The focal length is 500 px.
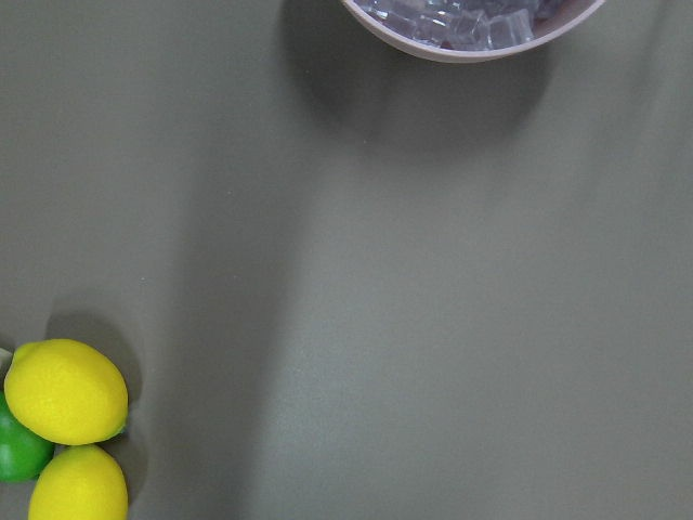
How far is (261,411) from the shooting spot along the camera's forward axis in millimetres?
395

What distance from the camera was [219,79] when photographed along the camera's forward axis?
37.3 centimetres

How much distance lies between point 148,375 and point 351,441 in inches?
6.62

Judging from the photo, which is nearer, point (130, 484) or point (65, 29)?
point (65, 29)

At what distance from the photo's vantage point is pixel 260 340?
390 millimetres

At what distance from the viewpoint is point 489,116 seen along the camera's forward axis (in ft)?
1.211

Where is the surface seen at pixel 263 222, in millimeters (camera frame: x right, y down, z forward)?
(-64, -27, 382)

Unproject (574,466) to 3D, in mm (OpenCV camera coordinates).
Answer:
(177, 163, 391)

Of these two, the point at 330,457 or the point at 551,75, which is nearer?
the point at 551,75

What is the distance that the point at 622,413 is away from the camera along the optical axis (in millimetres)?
386

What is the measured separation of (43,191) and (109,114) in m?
0.079

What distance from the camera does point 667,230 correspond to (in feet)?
1.222

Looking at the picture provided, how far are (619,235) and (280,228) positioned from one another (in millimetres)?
254

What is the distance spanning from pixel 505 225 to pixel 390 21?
166 mm

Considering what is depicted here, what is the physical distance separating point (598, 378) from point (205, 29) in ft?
1.301

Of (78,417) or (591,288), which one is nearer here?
(78,417)

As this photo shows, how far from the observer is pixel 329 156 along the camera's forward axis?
0.375 metres

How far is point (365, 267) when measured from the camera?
0.382 m

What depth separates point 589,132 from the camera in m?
0.368

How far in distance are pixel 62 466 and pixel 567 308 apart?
39.3cm

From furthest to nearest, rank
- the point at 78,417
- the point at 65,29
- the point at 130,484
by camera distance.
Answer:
the point at 130,484 > the point at 65,29 > the point at 78,417

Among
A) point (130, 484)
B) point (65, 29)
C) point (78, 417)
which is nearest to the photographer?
point (78, 417)

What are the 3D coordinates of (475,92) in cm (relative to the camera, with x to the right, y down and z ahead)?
(9.4, -12.2, 36.8)
